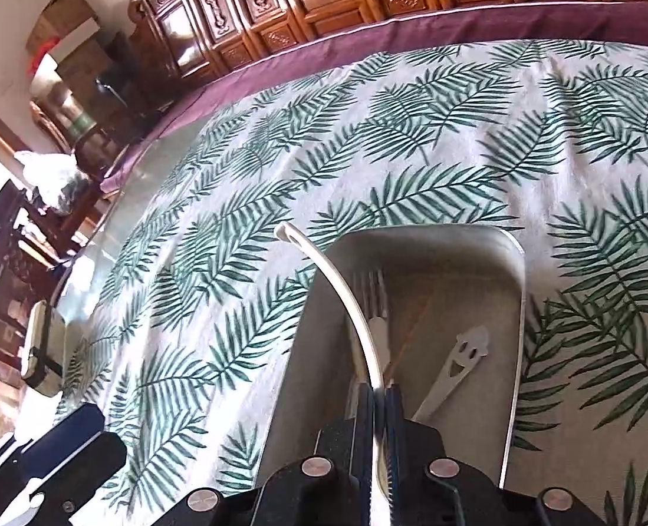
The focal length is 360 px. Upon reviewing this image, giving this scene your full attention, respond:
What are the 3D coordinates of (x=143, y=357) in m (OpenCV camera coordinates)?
(-0.202, 0.096, 0.356)

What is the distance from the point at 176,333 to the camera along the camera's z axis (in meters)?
0.350

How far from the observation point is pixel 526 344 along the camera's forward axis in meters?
0.187

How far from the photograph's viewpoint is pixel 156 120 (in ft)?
4.807

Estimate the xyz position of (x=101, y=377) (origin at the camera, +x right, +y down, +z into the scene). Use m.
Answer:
(-0.295, 0.134, 0.390)

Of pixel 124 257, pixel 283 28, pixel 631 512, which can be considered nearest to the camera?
pixel 631 512

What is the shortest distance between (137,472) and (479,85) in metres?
0.540

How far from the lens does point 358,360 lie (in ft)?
0.738

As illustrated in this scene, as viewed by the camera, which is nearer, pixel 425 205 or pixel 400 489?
pixel 400 489

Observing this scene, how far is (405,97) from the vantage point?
397 mm

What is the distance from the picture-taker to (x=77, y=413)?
0.460ft

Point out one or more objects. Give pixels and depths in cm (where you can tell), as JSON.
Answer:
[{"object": "white ladle", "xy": [348, 304]}, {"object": "fork", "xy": [377, 293], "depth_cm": 23.9}, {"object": "grey rectangular tray", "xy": [516, 321]}, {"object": "purple under-cloth", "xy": [498, 21], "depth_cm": 67.3}, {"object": "smiley-handled spoon", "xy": [453, 363], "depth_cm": 20.0}]

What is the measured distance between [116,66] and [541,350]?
194.7 centimetres

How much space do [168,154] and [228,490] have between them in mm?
676

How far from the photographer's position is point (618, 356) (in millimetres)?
153

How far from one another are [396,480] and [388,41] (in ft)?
3.232

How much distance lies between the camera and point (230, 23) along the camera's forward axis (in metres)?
1.192

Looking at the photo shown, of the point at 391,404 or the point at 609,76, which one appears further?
the point at 609,76
